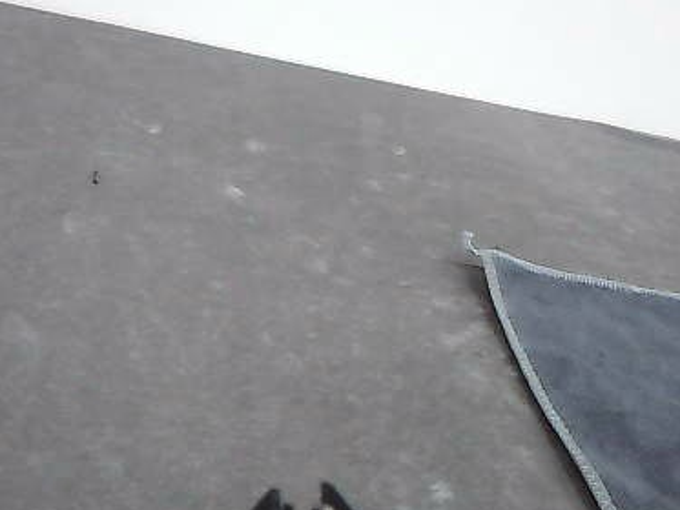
**the depth at the surface at (150, 394)? No need to be exact. Say it as you would aloud.**
Thirty-one centimetres.

**the depth at the surface at (369, 70)? No need to be exact. Say it as you would aloud.**
Seventy-four centimetres.

**the depth at the surface at (345, 272)? No need to be exact. Say it as you would aloud.**
Forty-three centimetres.

**the depth at the surface at (677, 332)? No need to be exact. Say it as you would aloud.**
Forty-seven centimetres.

**the depth at the surface at (305, 397)? No need to be exact. Say it as you would aloud.**
Thirty-three centimetres.

**the depth at the surface at (544, 479)? No need to be exact. Say it as you would aloud.**
Thirty-two centimetres.

**How far does the camera sit from the surface at (549, 237)? No need to be exact. Say it as you would aloud.**
Fifty-four centimetres.

